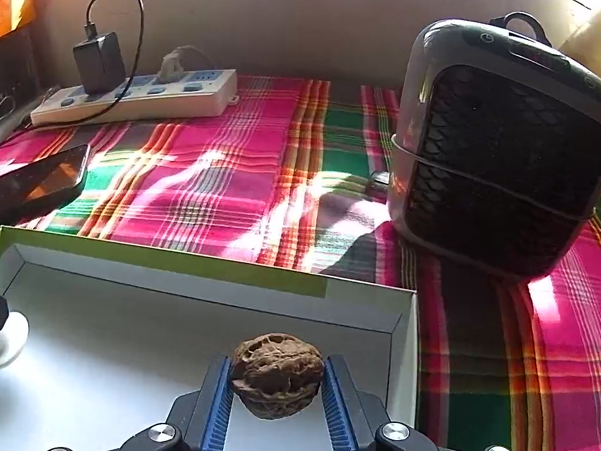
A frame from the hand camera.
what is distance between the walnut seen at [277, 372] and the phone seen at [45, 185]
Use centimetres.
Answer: Best guess: 25.6 cm.
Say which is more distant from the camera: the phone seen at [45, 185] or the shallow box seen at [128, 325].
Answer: That would be the phone.
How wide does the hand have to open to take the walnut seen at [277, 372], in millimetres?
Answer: About 28 mm.
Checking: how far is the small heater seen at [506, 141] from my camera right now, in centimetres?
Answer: About 12.4 cm from the camera.
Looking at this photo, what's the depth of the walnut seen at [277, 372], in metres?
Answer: I'd estimate 0.105 m.
